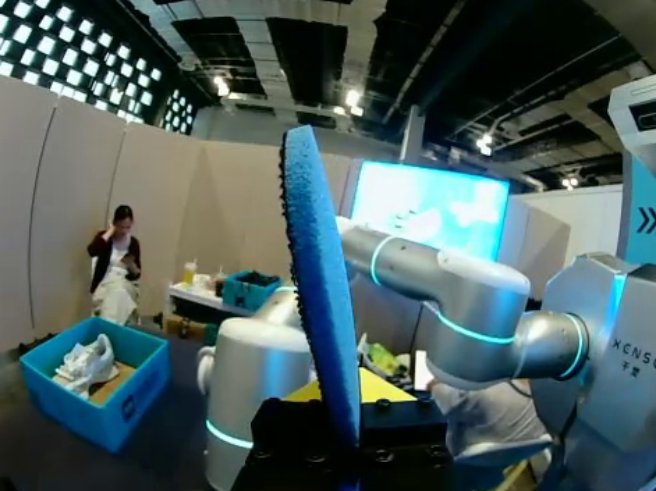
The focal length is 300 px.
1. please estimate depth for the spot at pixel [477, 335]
About 0.33 metres
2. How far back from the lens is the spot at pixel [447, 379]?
About 0.35 metres
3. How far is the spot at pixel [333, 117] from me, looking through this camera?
About 6.84 metres
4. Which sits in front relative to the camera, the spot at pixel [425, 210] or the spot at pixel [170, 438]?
The spot at pixel [170, 438]
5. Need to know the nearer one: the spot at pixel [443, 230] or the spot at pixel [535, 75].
The spot at pixel [443, 230]
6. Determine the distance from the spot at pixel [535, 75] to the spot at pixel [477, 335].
About 5.43 metres
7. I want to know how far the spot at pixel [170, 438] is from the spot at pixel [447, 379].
About 0.63 metres
